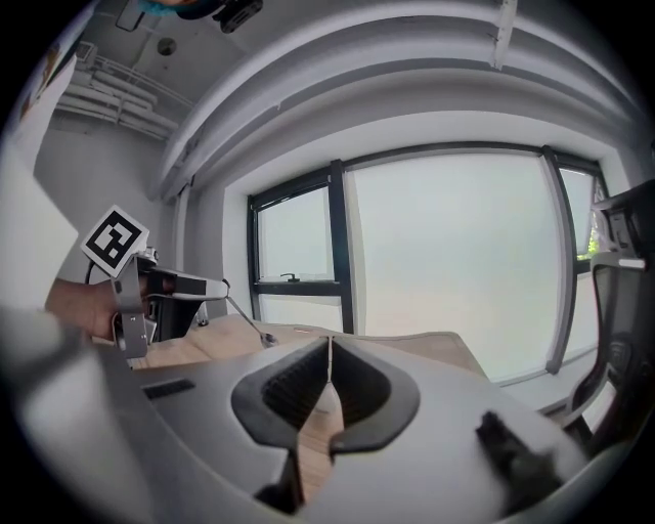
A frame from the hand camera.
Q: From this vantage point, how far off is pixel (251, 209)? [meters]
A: Roughly 1.360 m.
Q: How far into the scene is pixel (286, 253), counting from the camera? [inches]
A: I'd estimate 50.0 in.
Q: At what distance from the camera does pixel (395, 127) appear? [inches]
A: Maybe 26.1 in.
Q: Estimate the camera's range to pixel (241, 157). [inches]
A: Depth: 41.8 in.
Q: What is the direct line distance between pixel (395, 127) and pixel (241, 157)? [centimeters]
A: Roughly 119.7 cm in a straight line.
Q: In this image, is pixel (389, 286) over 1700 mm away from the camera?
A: No
